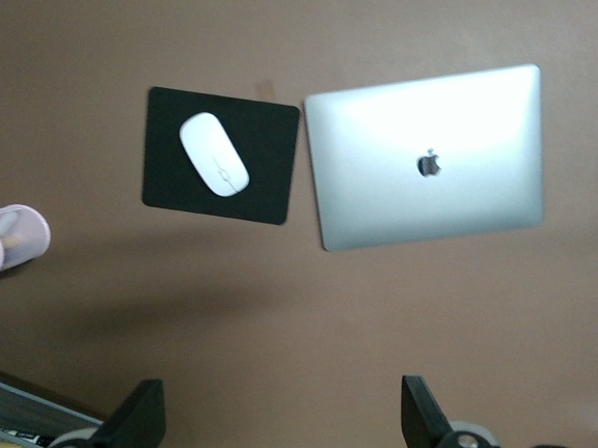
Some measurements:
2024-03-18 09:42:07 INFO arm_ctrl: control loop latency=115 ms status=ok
(1) Pixel column 478, row 16 or pixel column 541, row 414, farther from camera?
Solution: Pixel column 541, row 414.
(2) The table seen at column 284, row 402: less than 30 cm from camera?
Solution: No.
(3) Given 95 cm, is pixel column 22, row 374 nearer the camera than that?
Solution: Yes.
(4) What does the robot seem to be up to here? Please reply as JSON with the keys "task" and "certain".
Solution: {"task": "viewing items on a desk from above, perhaps before picking one up", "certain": false}
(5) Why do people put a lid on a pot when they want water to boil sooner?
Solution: The lid traps heat and steam, so the water warms up faster.
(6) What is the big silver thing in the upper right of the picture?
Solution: It is a closed laptop with an Apple logo on its lid.
(7) Tell me how far it is between pixel column 478, row 16 and the table seen at column 284, row 402.
Solution: Approx. 60.4 cm.
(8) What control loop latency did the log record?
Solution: The log recorded a control loop latency of 115 ms.
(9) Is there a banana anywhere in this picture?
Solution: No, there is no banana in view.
